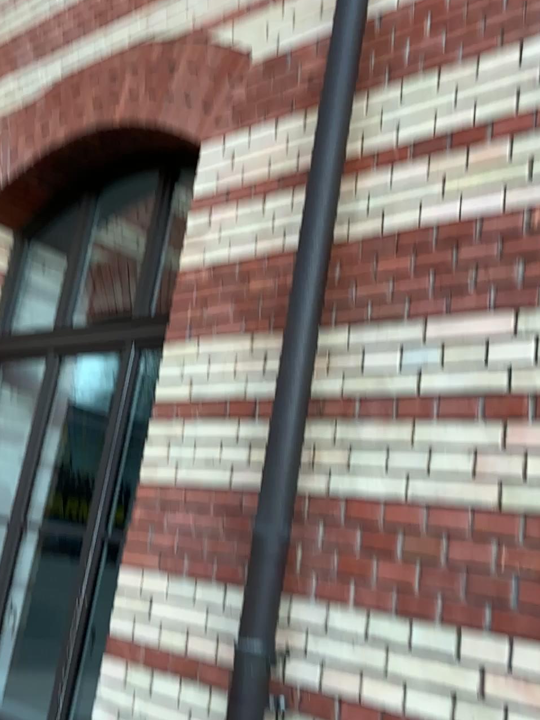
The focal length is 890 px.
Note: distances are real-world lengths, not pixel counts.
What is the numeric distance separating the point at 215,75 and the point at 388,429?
5.91 feet

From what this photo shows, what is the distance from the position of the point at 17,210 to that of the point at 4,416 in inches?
42.0

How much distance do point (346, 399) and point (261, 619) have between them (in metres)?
0.65

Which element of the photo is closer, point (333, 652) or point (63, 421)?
point (333, 652)

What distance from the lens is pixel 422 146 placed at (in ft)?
8.65

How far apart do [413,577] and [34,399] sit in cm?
260

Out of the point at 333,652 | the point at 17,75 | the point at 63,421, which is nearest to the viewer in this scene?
the point at 333,652

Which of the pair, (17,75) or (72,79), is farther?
(17,75)

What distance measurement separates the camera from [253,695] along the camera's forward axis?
92.6 inches

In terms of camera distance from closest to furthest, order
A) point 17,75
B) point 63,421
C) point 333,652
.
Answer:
point 333,652 → point 63,421 → point 17,75

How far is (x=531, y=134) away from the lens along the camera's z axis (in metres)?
2.39

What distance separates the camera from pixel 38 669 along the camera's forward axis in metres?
4.16

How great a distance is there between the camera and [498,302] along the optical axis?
7.54 ft

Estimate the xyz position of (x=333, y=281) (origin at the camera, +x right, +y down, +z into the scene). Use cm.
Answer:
(19, -23, 267)

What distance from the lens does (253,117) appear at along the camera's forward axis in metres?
3.26

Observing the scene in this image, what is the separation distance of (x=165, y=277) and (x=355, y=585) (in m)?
1.85

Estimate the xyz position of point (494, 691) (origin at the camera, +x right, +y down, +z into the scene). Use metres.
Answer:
(0.50, 0.73, 1.98)

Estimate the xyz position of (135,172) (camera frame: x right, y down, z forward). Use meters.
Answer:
(-0.61, -0.85, 4.05)

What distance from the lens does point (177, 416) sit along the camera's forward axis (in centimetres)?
303

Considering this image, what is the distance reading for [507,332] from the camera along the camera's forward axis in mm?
2257

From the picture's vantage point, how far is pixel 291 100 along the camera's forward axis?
3.12m

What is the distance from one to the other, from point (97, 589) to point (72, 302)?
1502mm
